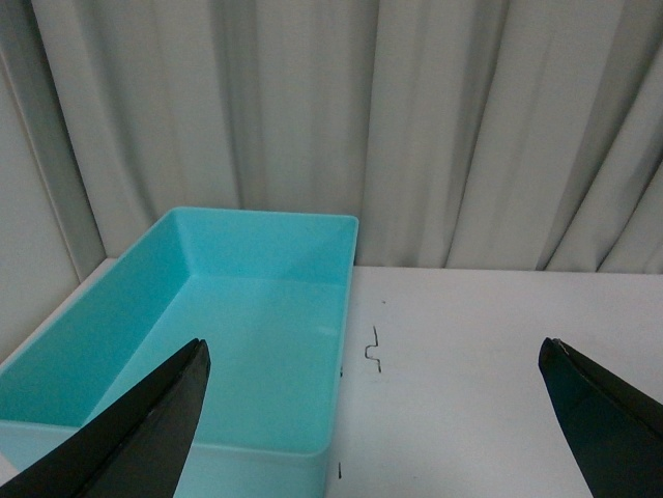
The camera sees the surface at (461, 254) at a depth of 0.586 m.
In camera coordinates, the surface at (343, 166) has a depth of 0.515 m.
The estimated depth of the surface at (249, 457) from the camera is 0.239 m.
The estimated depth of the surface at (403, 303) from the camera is 0.535 m.
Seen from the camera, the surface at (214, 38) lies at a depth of 0.435 m.
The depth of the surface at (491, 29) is 0.440 m.
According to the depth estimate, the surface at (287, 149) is 0.502 m from the camera.
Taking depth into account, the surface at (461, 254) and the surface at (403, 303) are 0.122 m apart.
